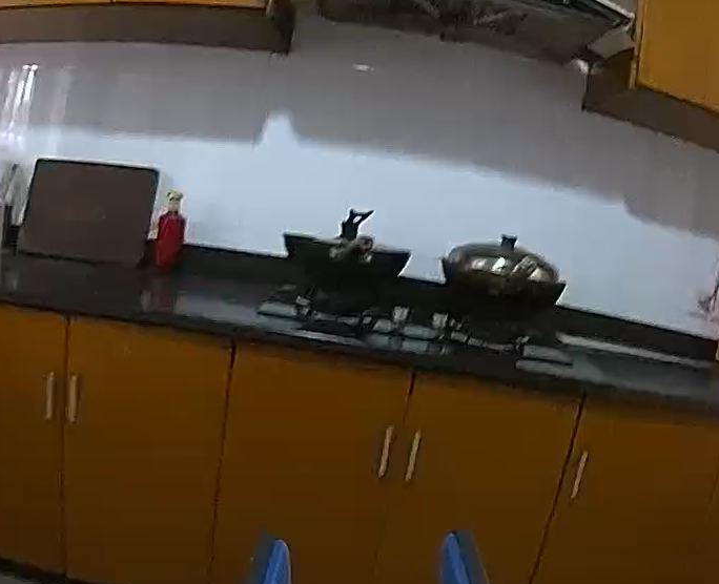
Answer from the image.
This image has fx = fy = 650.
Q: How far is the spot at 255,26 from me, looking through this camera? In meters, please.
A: Roughly 1.625 m.
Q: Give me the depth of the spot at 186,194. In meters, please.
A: It's 1.876 m away.
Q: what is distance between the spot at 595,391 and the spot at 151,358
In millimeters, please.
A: Straight line: 966 mm.
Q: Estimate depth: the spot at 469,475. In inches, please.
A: Roughly 53.7 in from the viewpoint.
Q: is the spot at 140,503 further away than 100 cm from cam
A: Yes
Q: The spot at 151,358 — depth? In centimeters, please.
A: Approximately 133.6 cm.
